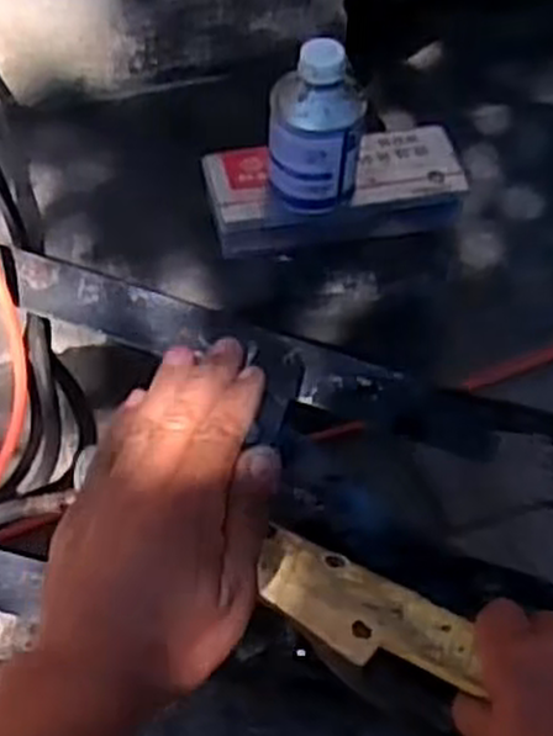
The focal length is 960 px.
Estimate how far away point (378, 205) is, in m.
0.718
